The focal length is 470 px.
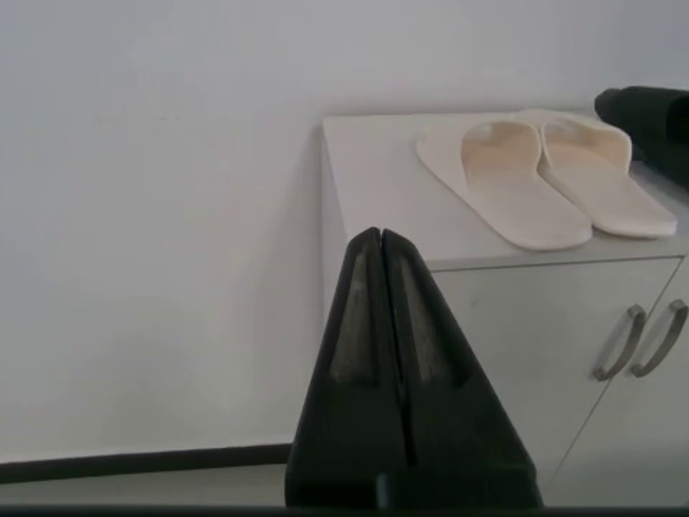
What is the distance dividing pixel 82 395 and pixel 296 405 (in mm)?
281

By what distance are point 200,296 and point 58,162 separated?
196mm

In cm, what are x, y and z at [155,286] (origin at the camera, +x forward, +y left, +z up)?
(51.8, 20.9, -3.1)

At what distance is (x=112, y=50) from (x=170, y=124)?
0.231 feet

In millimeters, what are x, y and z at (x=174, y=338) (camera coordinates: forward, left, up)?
(564, 205, -96)

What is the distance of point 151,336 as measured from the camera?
0.558 meters

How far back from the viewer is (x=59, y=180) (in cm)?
43.4

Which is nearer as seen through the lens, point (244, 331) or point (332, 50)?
point (332, 50)

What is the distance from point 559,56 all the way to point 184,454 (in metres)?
0.690

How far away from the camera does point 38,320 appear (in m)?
0.522

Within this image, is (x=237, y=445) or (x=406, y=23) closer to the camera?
(x=406, y=23)

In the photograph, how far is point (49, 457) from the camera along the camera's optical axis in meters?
0.661

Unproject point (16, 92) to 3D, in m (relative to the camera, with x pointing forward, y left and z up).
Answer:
(0.390, 0.274, 0.139)

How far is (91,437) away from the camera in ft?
2.135

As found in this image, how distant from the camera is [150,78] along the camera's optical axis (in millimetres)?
396

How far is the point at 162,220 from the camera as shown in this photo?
0.473m

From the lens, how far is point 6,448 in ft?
2.104

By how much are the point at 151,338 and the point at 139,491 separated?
277 mm

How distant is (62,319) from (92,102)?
0.259m

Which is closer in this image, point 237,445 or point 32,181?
point 32,181

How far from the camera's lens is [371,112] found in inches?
17.61
